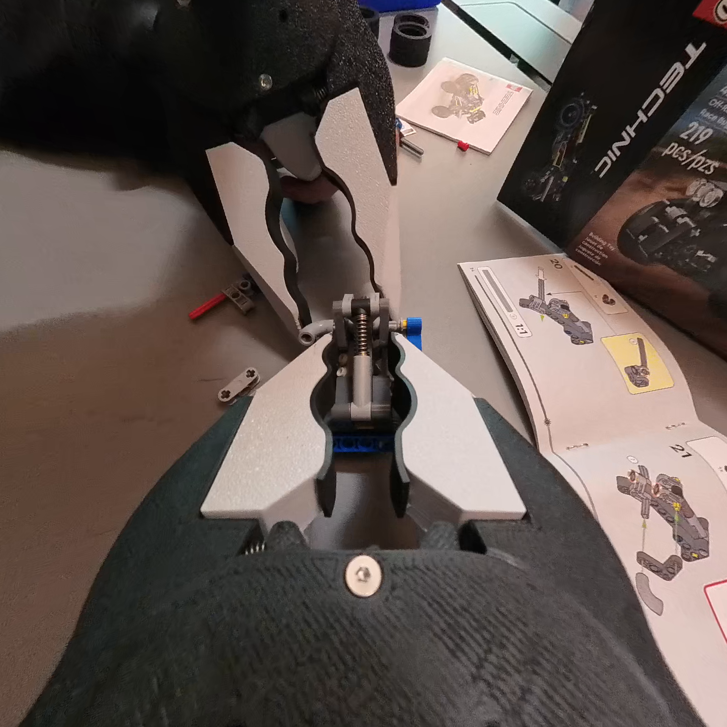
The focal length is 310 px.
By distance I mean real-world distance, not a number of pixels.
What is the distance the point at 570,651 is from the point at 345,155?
0.539ft

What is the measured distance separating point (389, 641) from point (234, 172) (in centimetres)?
17.0

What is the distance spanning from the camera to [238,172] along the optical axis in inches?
5.44

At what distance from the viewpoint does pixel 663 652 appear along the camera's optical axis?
12.7 cm

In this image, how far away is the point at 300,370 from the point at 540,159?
0.223m

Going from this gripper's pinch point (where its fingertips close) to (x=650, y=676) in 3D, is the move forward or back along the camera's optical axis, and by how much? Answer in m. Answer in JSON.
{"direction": "back", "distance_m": 0.110}

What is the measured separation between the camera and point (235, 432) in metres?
0.081

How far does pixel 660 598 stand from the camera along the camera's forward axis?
134 mm

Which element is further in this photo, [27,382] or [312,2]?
[27,382]

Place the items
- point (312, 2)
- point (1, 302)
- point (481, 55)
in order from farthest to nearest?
point (481, 55), point (1, 302), point (312, 2)

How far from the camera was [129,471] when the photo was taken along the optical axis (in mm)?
145

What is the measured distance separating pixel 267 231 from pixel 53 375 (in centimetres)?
13.9

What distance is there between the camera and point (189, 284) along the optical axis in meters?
0.193

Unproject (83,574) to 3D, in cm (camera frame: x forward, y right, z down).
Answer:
(12.7, -11.7, 8.8)

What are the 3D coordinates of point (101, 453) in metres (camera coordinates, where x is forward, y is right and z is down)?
(0.148, -0.127, 0.043)

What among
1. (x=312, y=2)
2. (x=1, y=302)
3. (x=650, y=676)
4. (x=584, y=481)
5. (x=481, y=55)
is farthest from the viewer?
(x=481, y=55)

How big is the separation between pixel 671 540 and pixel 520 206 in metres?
0.223

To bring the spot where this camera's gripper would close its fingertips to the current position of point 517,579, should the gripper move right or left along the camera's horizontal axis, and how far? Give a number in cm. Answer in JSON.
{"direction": "right", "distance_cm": 2.5}

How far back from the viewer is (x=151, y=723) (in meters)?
0.037

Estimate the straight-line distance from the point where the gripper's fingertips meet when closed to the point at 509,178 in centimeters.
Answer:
18.3

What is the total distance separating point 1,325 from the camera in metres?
0.172

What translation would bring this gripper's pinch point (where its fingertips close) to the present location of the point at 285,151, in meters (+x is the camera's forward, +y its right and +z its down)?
(0.009, -0.041, -0.098)

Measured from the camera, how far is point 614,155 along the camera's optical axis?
175mm

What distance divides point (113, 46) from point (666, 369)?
0.397m

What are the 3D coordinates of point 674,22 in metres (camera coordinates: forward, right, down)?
(0.135, 0.138, -0.151)

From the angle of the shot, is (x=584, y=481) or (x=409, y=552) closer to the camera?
(x=409, y=552)

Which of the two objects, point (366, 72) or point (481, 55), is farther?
point (481, 55)
